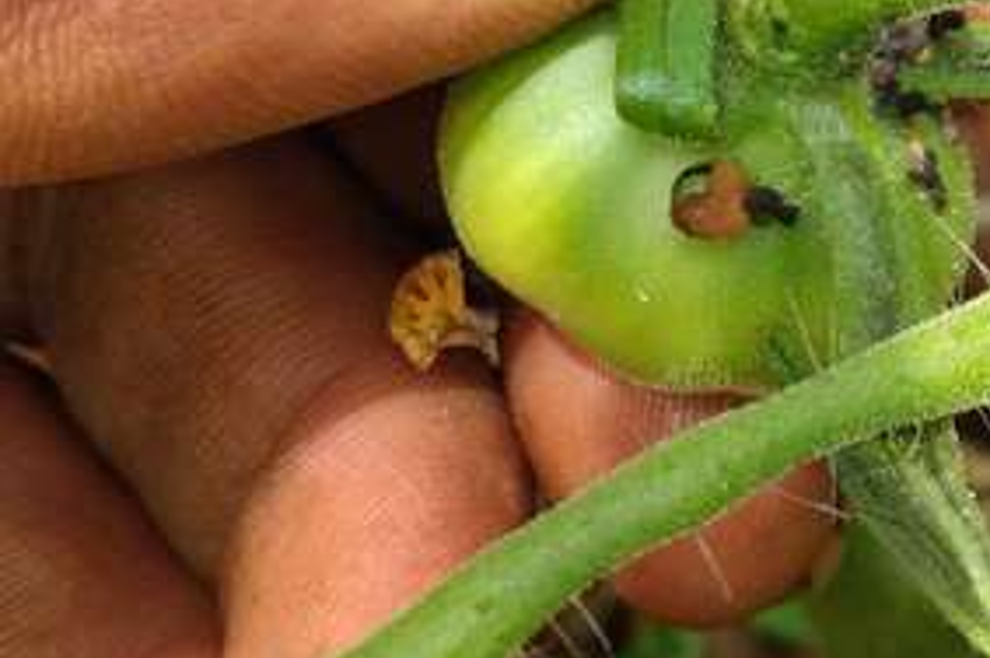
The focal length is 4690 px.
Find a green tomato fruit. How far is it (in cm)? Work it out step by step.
Location: (631, 222)
Edges: (449, 96), (827, 351)
Size in pixels = sqrt((827 - 449)^2 + (351 - 96)^2) = 456 px
True size: about 1.7 cm
Depth = focal length * true size / size in pixels = 4690 * 1.7 / 456 = 17.5 cm
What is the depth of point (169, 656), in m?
0.214
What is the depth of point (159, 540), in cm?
21.9
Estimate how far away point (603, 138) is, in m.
0.176
